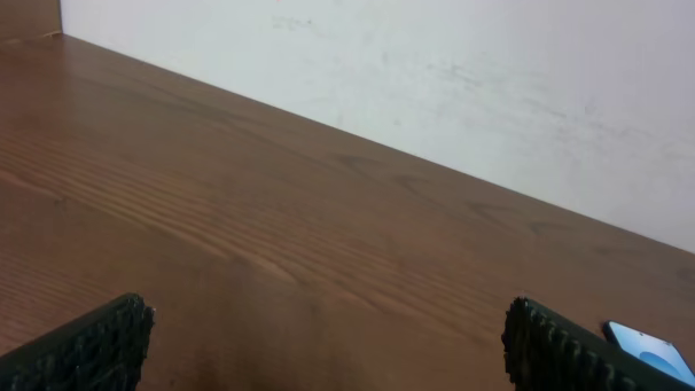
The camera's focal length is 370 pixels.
Lining my fingers up with the phone takes a sideways move of 319 millimetres right.
In the tool frame, the up-or-down offset from the tool line to the phone is 236 millimetres down.
Along the gripper's pointing direction, the phone lies ahead of the fingertips by 186 millimetres.
